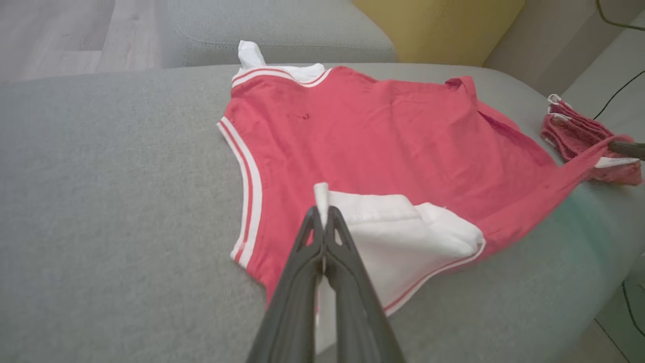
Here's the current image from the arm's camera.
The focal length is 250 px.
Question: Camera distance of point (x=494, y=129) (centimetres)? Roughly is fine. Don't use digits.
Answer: thirty-five centimetres

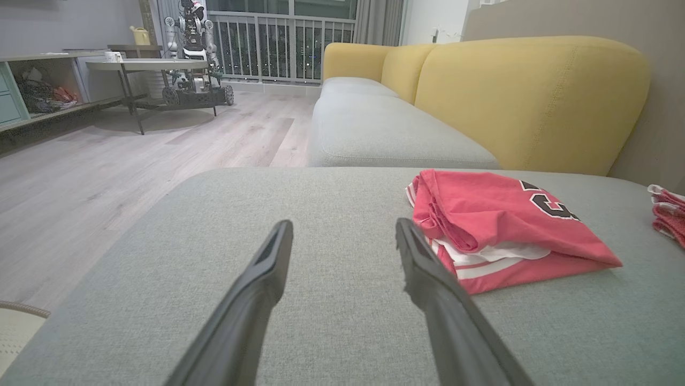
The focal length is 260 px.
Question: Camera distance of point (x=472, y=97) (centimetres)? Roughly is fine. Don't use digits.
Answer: one hundred one centimetres

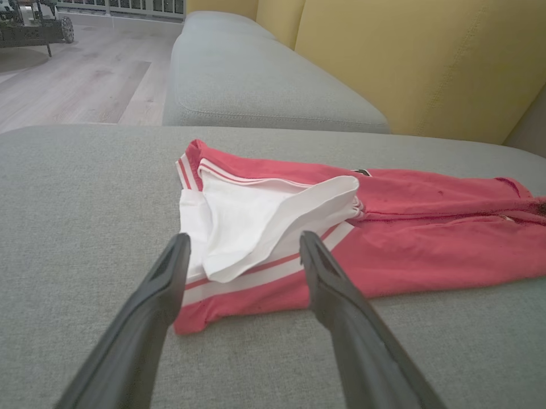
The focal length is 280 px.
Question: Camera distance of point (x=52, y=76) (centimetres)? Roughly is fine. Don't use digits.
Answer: one hundred forty-nine centimetres

